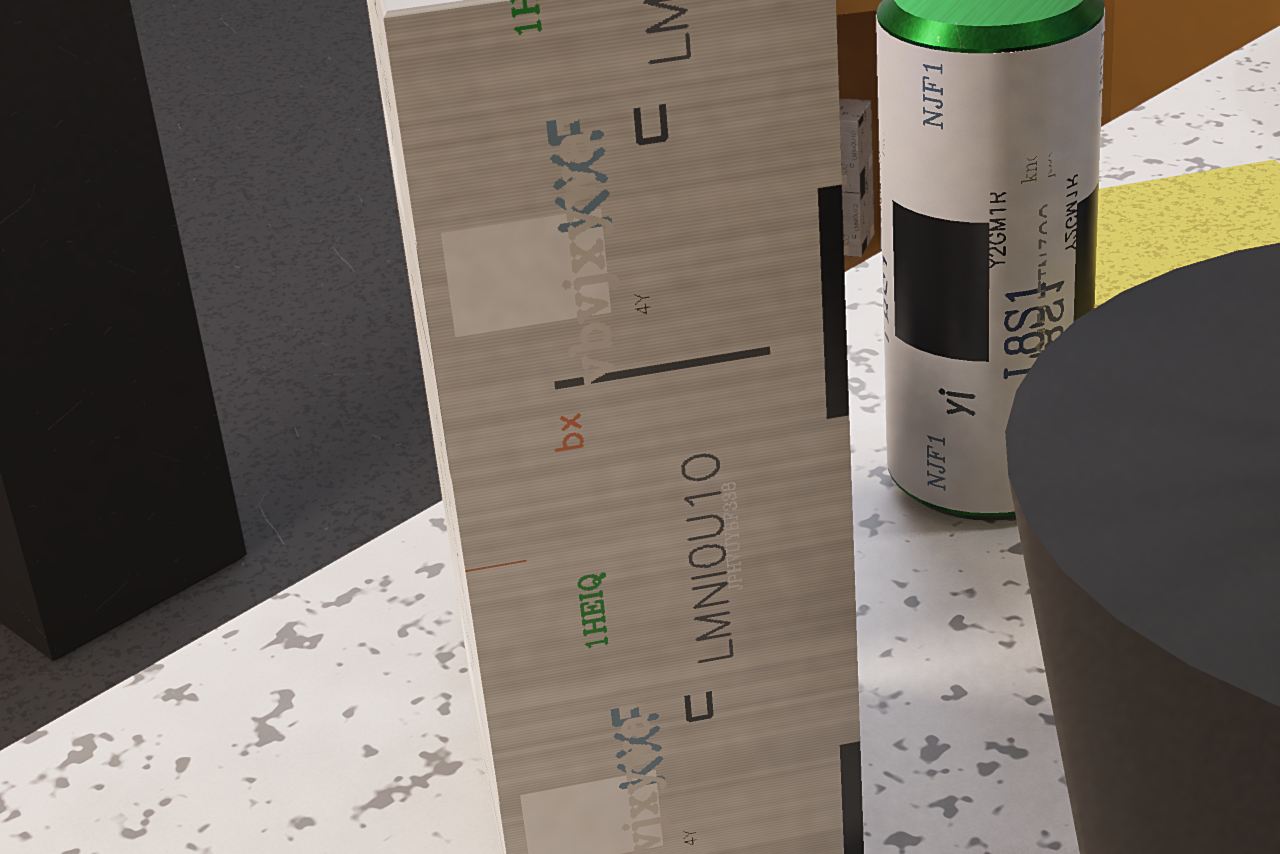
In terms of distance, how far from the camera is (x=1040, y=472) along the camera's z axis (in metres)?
0.32

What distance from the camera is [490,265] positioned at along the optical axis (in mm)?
345

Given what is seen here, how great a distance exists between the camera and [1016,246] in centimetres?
50.1

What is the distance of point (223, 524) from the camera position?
6.319 feet

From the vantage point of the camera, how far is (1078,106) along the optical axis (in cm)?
49.0

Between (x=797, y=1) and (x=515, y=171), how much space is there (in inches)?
2.05

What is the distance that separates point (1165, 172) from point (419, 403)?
1.52 m

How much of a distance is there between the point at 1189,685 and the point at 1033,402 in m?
0.07

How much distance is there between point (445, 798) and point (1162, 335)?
202 millimetres

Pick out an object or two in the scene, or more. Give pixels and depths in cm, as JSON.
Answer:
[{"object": "can", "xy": [980, 224], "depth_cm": 49.9}]

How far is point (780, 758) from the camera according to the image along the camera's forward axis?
409 millimetres

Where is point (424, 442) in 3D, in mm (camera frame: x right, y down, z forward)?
(-215, 15, 2114)

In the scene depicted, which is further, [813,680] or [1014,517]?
[1014,517]

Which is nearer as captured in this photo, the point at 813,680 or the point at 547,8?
the point at 547,8

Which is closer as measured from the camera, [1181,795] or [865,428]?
[1181,795]

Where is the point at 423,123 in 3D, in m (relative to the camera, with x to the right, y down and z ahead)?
(-0.034, -0.047, 0.331)

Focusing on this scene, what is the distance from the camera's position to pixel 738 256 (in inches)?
13.90

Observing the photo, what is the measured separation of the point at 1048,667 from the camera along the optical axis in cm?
32.8
